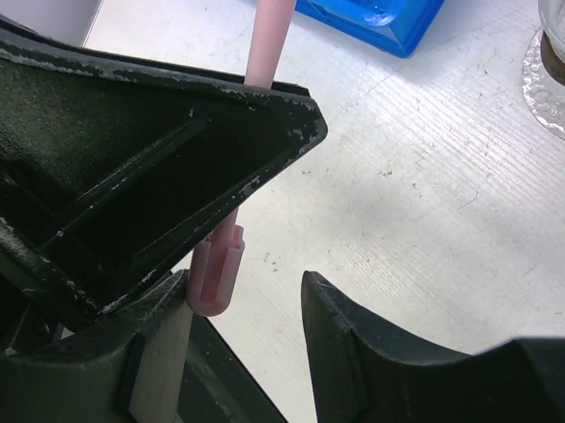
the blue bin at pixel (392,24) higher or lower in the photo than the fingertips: higher
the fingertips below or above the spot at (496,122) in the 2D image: below
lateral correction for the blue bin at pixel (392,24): right
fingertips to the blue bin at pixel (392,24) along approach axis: 195 mm
